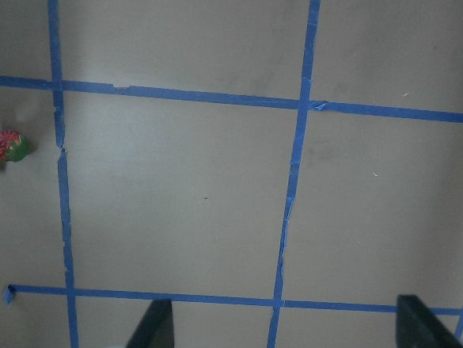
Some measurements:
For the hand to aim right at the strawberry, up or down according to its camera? It has to go up to point at the strawberry.
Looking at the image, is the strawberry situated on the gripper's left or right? Left, I think.
